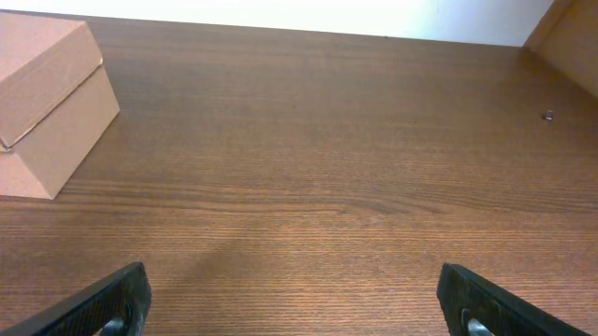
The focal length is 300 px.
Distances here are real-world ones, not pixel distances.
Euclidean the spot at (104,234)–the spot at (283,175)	6 inches
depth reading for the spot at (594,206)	13 inches
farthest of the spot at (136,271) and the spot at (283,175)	the spot at (283,175)
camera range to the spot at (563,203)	13 inches
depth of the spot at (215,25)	22 inches
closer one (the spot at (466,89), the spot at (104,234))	the spot at (104,234)
